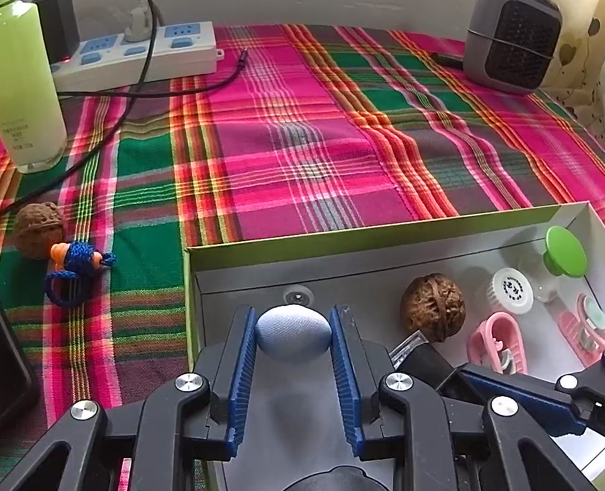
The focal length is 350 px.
**Let me know the depth of point (250,53).
A. 133 millimeters
B. 296 millimeters
C. 198 millimeters
D. 89 millimeters**
B.

**Looking at this photo, what's the depth of point (162,259)?
A. 44 millimeters
B. 23 millimeters
C. 82 millimeters
D. 155 millimeters**
D.

**depth from camera for point (316,441)
A. 535 millimeters
B. 252 millimeters
C. 119 millimeters**
C.

